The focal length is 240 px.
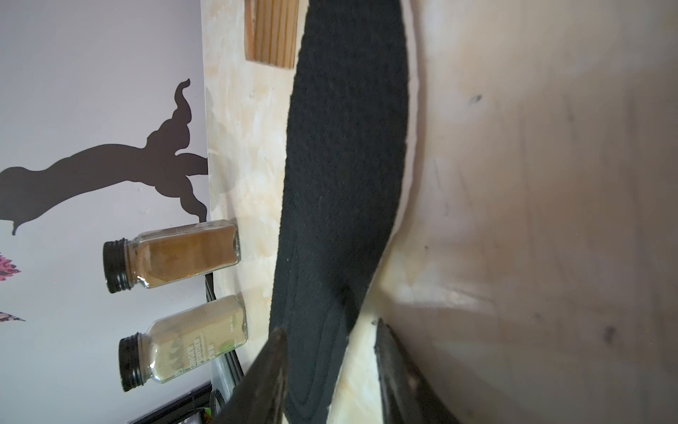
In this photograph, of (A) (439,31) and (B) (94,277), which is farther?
(B) (94,277)

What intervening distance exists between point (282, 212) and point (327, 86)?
70 millimetres

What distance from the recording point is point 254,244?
0.712 ft

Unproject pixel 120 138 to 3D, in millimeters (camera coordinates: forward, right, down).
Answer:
(332, -293, -85)

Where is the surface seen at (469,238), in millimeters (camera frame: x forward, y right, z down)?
(67, 39, 9)

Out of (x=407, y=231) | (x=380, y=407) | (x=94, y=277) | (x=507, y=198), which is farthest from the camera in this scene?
(x=94, y=277)

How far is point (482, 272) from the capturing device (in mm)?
65

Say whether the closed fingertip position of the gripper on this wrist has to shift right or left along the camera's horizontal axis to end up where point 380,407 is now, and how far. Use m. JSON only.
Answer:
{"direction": "right", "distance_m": 0.021}

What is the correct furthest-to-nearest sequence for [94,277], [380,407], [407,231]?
[94,277] > [380,407] > [407,231]

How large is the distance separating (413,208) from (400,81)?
38 millimetres

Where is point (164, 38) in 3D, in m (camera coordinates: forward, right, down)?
(0.322, -0.226, -0.209)

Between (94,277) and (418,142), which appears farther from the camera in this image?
(94,277)

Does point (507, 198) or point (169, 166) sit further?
point (169, 166)

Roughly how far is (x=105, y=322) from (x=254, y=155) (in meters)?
0.435

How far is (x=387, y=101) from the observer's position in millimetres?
78

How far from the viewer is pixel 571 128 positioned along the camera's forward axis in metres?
0.048

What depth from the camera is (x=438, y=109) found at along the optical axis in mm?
70

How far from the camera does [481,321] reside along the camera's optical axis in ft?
0.218

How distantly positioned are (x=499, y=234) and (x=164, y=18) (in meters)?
0.437

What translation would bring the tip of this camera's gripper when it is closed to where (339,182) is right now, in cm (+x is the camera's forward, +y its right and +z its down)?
(0.3, 0.3, -5.9)

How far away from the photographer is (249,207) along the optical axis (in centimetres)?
21.6

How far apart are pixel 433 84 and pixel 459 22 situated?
0.015 m

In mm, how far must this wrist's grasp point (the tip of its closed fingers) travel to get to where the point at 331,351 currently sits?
28

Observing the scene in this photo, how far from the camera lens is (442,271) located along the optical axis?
0.074 meters

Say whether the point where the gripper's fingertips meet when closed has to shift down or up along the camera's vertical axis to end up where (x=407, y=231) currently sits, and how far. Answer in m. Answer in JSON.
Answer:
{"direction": "up", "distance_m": 0.042}

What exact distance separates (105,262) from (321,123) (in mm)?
219

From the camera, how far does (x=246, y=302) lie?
25.9cm
